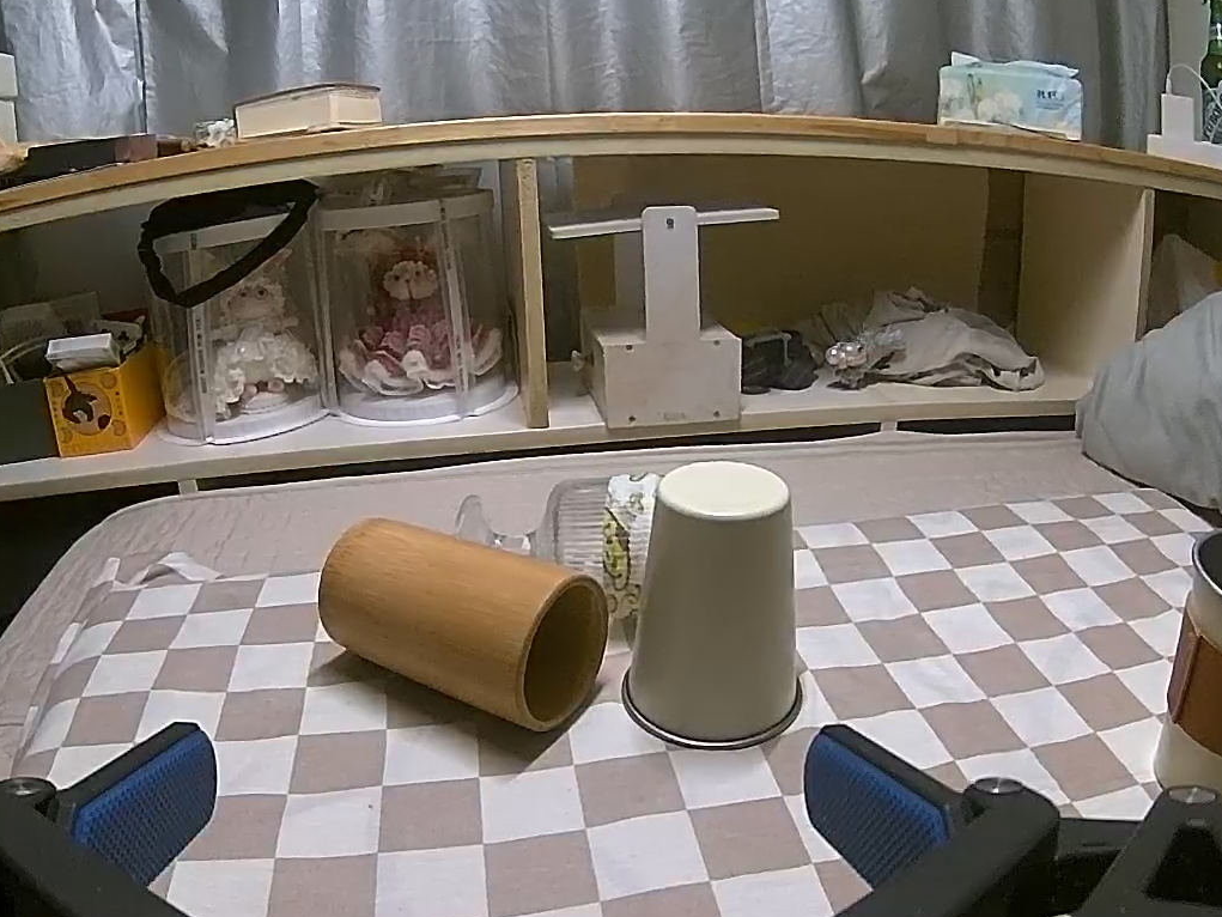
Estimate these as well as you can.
The smooth bamboo cylinder cup at (x=466, y=620) and the beige-and-white checked cloth at (x=418, y=848) sit about 9.5 centimetres from each other.
The longest side of the smooth bamboo cylinder cup at (x=466, y=620) is approximately 13.6 centimetres.
From the image, the width of the smooth bamboo cylinder cup at (x=466, y=620) is estimated at 6.7 centimetres.
The distance between the lens and the smooth bamboo cylinder cup at (x=466, y=620) is 36.6 centimetres.
The beige-and-white checked cloth appears at a camera distance of 32.3 centimetres.
The grey tapered metal cup at (x=711, y=614) lies at roughly 35.2 centimetres from the camera.
